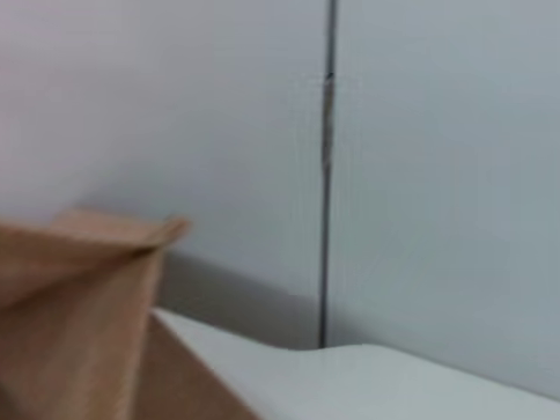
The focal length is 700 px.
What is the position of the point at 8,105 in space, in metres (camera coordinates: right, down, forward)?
(-0.156, -0.060, 0.409)

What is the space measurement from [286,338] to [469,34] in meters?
0.219

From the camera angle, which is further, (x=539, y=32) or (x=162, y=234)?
(x=162, y=234)

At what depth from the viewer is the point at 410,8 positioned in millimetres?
271

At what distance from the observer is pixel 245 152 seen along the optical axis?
0.349 metres

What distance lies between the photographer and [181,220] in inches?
15.57

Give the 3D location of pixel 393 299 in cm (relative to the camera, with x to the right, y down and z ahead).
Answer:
(6.0, 4.7, 37.0)

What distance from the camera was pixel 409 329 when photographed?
379 millimetres

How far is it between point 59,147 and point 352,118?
0.189 m

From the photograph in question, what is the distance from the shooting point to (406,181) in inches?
12.66

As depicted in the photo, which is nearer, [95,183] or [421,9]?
[421,9]

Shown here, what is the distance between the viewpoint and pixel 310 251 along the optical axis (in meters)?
0.372

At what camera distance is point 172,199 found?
1.294ft

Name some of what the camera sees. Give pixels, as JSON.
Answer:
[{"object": "bag", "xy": [57, 318]}]

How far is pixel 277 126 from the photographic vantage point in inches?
13.03

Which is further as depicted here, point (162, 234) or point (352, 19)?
point (162, 234)

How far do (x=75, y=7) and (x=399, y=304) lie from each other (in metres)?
0.221

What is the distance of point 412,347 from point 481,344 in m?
0.039
